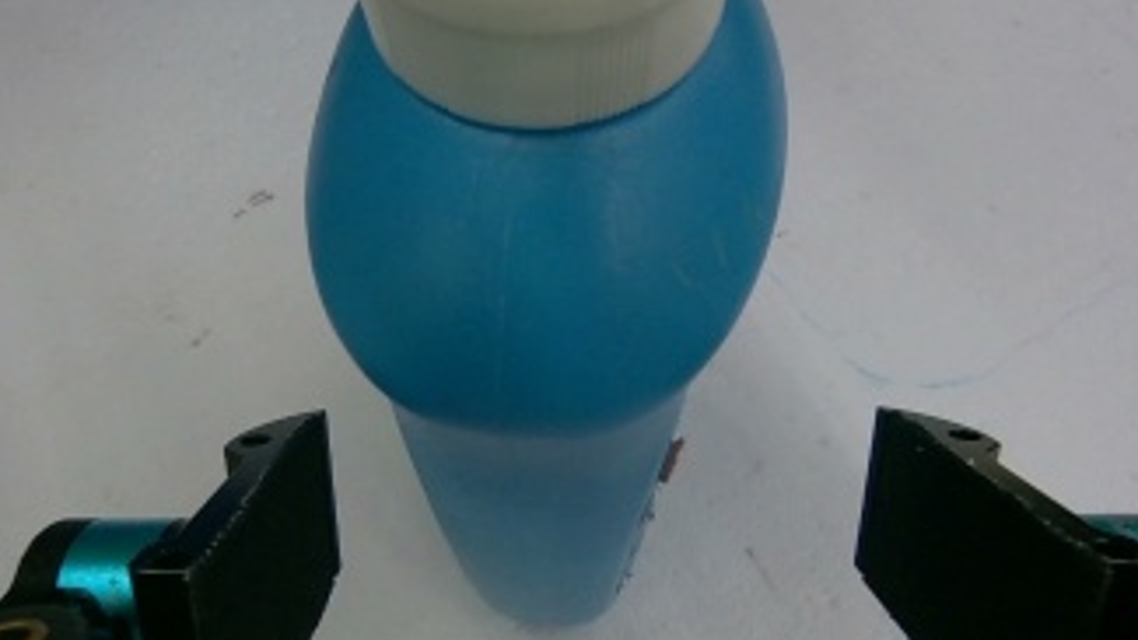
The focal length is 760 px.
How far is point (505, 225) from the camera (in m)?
0.070
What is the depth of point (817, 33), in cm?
29.5
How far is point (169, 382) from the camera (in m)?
0.252
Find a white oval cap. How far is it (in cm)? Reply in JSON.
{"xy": [526, 57], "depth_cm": 6.0}
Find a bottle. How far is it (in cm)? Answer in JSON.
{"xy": [547, 159], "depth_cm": 6.8}
